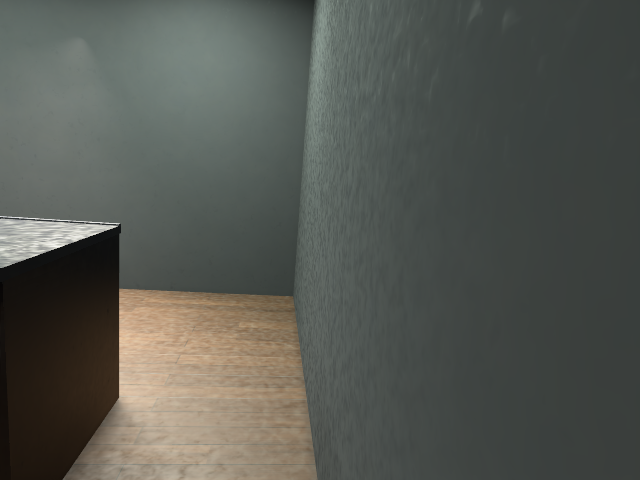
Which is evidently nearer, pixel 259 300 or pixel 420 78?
pixel 420 78

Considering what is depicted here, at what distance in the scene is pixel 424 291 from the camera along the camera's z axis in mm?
669

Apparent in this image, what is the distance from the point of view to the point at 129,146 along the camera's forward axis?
3.82m

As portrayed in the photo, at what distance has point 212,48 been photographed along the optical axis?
3.76 metres

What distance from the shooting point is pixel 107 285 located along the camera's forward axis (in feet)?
6.40

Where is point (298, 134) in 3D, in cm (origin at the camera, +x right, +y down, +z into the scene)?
(-20.5, -100.4, 396.1)

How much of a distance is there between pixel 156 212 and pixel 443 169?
3752 mm

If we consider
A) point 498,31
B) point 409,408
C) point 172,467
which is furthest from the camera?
point 172,467

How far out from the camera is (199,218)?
13.110 ft

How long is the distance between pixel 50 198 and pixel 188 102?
60.92 inches

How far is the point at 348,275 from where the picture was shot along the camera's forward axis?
132.2 centimetres

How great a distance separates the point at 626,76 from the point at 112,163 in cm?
416.6

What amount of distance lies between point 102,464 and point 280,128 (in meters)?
3.02

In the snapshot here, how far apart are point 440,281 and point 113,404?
82.86 inches

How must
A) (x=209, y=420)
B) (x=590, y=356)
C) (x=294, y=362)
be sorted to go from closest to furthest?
(x=590, y=356) → (x=209, y=420) → (x=294, y=362)

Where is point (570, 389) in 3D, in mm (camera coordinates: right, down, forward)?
(204, 122, 338)

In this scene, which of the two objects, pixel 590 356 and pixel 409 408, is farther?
pixel 409 408

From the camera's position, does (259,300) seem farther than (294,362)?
Yes

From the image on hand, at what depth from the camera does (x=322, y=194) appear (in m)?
2.18

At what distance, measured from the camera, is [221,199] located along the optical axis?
13.082ft

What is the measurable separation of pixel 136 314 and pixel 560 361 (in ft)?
11.57

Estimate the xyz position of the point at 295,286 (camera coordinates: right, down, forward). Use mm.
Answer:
(-232, 440, 3938)

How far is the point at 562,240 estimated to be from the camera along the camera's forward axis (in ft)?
1.18
